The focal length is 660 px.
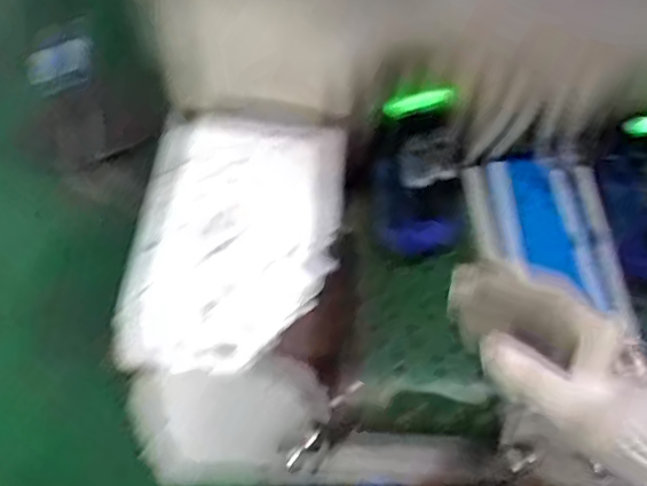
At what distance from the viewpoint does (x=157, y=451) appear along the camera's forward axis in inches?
23.01

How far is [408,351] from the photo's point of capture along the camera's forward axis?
24.00 inches

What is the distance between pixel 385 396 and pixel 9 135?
2.012m

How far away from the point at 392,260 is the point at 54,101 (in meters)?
1.735

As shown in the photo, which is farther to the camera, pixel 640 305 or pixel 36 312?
pixel 36 312

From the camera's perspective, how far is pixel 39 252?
2381 mm

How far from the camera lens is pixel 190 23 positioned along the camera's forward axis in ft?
2.281

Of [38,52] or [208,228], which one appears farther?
[38,52]

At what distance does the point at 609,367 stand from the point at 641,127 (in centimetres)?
30.7

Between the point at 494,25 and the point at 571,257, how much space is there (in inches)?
10.44

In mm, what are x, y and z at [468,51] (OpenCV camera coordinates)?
(132, -174, 599)

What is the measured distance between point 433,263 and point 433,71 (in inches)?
8.02

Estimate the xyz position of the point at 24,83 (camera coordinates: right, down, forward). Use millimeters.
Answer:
(-916, -490, 2026)

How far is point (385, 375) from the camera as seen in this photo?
0.592 m

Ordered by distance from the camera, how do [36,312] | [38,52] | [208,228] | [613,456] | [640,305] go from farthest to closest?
[36,312] → [38,52] → [640,305] → [208,228] → [613,456]

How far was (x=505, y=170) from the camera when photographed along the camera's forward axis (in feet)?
2.262

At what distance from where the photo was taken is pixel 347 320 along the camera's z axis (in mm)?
599

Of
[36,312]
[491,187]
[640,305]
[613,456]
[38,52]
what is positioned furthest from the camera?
[36,312]

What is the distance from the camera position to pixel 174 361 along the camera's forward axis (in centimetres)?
48.8

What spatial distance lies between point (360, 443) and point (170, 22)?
0.483 m

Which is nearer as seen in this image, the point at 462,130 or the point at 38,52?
the point at 462,130

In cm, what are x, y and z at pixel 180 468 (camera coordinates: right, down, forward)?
(-13.1, 20.7, 60.7)

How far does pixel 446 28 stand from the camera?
0.563 meters
